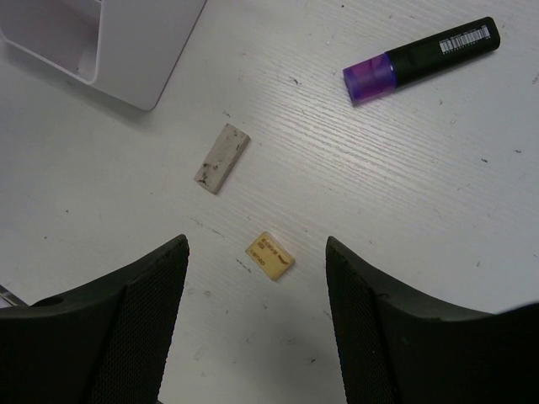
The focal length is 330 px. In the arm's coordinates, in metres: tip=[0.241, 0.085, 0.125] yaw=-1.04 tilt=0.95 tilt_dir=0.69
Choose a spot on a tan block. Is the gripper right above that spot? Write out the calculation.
Tan block: pixel (269, 255)
Going straight down, the gripper lands at: (292, 234)
Error right in the image ≈ -0.015 m
Error up in the image ≈ -0.016 m
Image right, in the arm's axes = (cos(yaw), sin(yaw)) = (cos(-1.04), sin(-1.04)) = (0.506, -0.862)
Image up, in the arm's axes = (-sin(yaw), cos(yaw)) = (0.862, 0.506)
Move = error right × image right + error up × image up = -0.015 × (0.506, -0.862) + (-0.016) × (0.862, 0.506) = (-0.021, 0.005) m
New position = tip + move = (0.241, 0.085) + (-0.021, 0.005) = (0.220, 0.090) m
Length of the move = √((-0.021)² + 0.005²) = 0.022 m
Lined up (within 0.02 m)? 0.022 ≥ 0.02, so no
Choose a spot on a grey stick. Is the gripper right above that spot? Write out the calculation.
Grey stick: pixel (221, 157)
Going straight down, the gripper lands at: (292, 234)
Error right in the image ≈ -0.055 m
Error up in the image ≈ 0.060 m
Image right, in the arm's axes = (cos(yaw), sin(yaw)) = (cos(-1.04), sin(-1.04)) = (0.506, -0.862)
Image up, in the arm's axes = (-sin(yaw), cos(yaw)) = (0.862, 0.506)
Move = error right × image right + error up × image up = -0.055 × (0.506, -0.862) + 0.060 × (0.862, 0.506) = (0.024, 0.078) m
New position = tip + move = (0.241, 0.085) + (0.024, 0.078) = (0.265, 0.163) m
Length of the move = √(0.024² + 0.078²) = 0.082 m
Lined up (within 0.02 m)? 0.082 ≥ 0.02, so no
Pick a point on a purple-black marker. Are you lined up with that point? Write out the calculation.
Purple-black marker: pixel (421, 59)
Going straight down, the gripper lands at: (292, 234)
Error right in the image ≈ 0.094 m
Error up in the image ≈ 0.125 m
Image right, in the arm's axes = (cos(yaw), sin(yaw)) = (cos(-1.04), sin(-1.04)) = (0.506, -0.862)
Image up, in the arm's axes = (-sin(yaw), cos(yaw)) = (0.862, 0.506)
Move = error right × image right + error up × image up = 0.094 × (0.506, -0.862) + 0.125 × (0.862, 0.506) = (0.155, -0.018) m
New position = tip + move = (0.241, 0.085) + (0.155, -0.018) = (0.396, 0.067) m
Length of the move = √(0.155² + (-0.018)²) = 0.156 m
Lined up (within 0.02 m)? 0.156 ≥ 0.02, so no
